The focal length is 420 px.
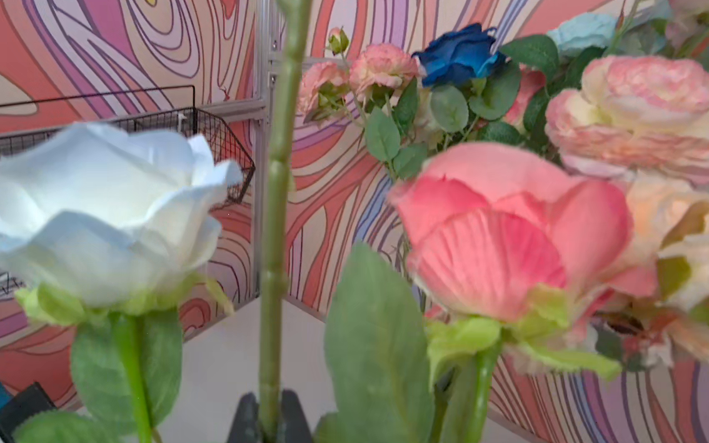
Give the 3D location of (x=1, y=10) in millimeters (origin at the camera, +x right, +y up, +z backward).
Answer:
(-411, 230, -400)

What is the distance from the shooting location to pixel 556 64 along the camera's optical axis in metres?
0.34

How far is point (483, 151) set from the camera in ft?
0.52

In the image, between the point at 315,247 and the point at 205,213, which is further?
the point at 315,247

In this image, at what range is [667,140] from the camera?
23.6 centimetres

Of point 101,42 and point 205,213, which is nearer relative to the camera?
point 205,213

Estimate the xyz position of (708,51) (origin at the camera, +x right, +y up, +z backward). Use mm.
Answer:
(187, 88, -264)

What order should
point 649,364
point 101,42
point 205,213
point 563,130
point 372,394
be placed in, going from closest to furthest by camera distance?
1. point 205,213
2. point 372,394
3. point 649,364
4. point 563,130
5. point 101,42

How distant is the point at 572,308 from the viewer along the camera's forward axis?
144 mm

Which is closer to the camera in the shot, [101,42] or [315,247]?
[101,42]

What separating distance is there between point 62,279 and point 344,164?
0.70m

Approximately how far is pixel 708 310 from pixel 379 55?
37.1cm

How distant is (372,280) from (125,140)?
0.09 meters

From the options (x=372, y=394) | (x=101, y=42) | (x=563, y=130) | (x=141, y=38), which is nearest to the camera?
(x=372, y=394)

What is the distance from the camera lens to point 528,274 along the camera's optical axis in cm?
14.4

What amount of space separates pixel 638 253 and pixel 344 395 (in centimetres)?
10.7

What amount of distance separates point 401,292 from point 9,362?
0.66 metres

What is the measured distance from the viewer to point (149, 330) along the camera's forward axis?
130 mm

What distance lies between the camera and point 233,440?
7.5cm

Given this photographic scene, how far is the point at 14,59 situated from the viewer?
0.43 metres

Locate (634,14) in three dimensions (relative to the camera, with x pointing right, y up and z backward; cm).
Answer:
(19.4, 13.9, -33.3)

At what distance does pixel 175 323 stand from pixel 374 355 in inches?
2.57

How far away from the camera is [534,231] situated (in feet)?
0.47
